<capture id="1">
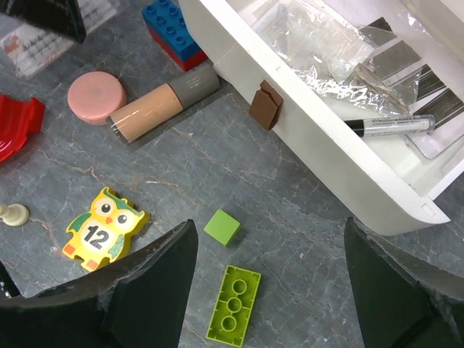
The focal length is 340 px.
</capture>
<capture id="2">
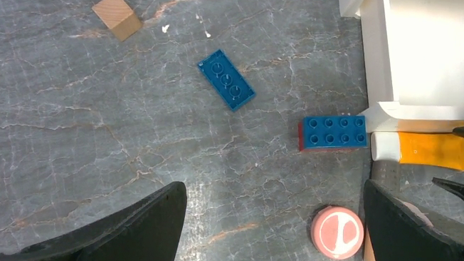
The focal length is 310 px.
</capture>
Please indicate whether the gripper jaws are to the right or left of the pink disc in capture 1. right
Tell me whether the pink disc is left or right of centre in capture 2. right
